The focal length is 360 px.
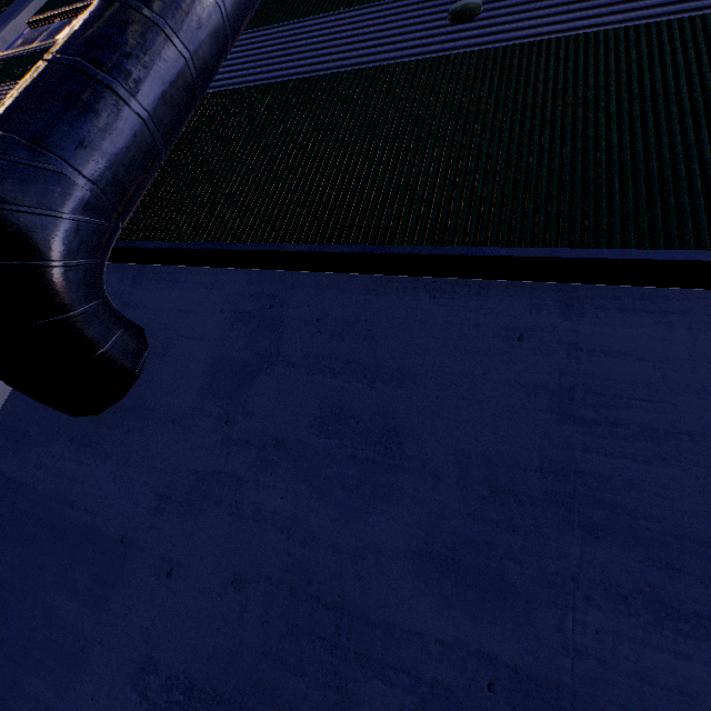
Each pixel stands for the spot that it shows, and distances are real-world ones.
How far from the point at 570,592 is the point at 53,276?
3.69m

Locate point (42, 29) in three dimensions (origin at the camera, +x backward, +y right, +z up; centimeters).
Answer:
(-919, -808, 843)

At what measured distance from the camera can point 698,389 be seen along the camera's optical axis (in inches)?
79.7

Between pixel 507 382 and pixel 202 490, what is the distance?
7.35 ft

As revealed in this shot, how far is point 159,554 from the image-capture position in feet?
7.98

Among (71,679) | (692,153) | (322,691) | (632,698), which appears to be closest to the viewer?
(632,698)

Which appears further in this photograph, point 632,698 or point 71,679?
point 71,679

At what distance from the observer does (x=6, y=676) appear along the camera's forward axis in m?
2.36

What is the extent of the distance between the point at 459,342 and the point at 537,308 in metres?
0.58

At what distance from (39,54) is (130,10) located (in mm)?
8184

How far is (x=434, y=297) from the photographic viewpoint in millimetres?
2721

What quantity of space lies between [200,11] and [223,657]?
204 inches

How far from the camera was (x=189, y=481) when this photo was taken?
8.55 ft

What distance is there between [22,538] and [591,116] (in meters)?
5.81

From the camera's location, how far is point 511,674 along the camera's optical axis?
1.73m

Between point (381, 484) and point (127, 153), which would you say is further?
point (127, 153)

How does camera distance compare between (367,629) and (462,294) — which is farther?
(462,294)

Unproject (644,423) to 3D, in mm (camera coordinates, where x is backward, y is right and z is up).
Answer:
(-2021, 1646, -389)

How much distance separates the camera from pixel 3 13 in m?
9.57

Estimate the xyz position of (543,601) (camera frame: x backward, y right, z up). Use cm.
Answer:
(-181, 96, -125)

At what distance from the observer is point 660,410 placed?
6.66 ft

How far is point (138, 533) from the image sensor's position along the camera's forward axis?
2539 millimetres

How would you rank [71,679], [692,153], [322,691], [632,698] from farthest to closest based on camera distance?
[692,153] > [71,679] > [322,691] > [632,698]
